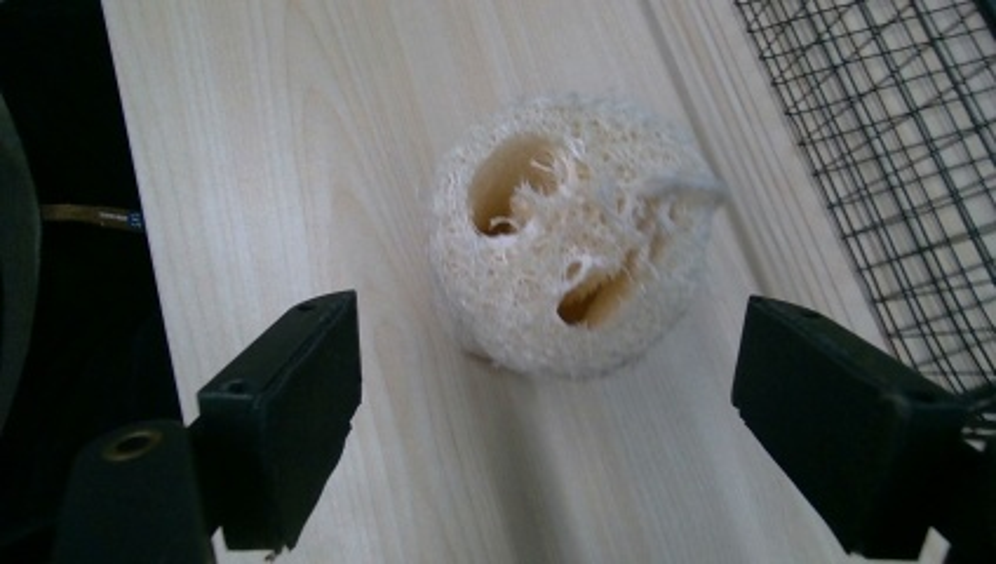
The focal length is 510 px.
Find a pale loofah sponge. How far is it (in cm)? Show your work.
Location: (579, 193)
Edge pixels: (529, 371), (602, 102)
Size in the image = sqrt((602 - 529)^2 + (371 - 102)^2) = 279 px
Actual size ≈ 6.0 cm
Distance from the camera = focal length * actual size / size in the image = 510 * 6.0 / 279 = 11.0 cm
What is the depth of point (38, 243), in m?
0.27
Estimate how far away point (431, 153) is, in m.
0.19
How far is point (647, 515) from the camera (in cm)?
16.9
